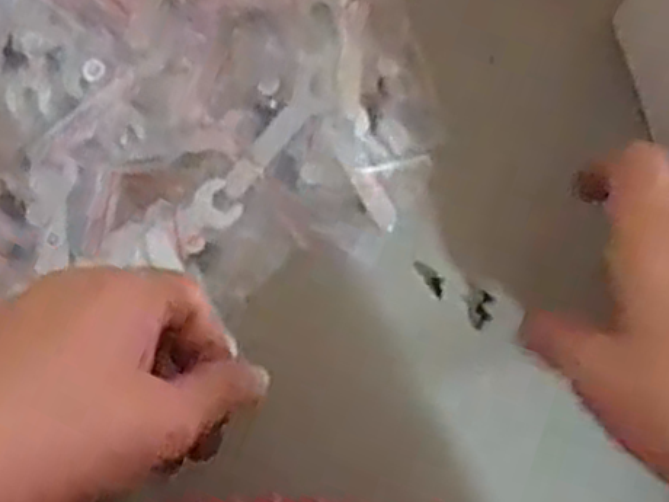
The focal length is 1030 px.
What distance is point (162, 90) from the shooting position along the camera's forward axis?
1.472ft

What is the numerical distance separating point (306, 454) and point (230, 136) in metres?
0.143

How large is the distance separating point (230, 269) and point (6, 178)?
0.107m

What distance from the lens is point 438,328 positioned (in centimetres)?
45.0

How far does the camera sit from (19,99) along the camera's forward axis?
17.46 inches

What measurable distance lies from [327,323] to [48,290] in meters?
0.158

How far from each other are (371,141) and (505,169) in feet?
0.199

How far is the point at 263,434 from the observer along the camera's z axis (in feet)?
1.433

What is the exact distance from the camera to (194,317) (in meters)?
0.374

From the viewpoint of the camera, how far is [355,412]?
441 millimetres

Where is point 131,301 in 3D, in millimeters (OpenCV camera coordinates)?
(-65, 16, 330)

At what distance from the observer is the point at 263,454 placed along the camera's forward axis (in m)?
0.435

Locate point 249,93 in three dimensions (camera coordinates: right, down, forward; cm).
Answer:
(-3.8, -7.0, 45.6)

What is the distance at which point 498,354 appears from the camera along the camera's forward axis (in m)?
0.448

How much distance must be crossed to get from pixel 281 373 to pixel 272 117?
111 mm

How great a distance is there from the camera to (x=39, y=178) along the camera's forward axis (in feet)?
1.453

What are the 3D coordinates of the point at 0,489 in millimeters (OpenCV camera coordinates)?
(-93, 66, 281)

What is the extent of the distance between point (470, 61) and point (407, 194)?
0.069m
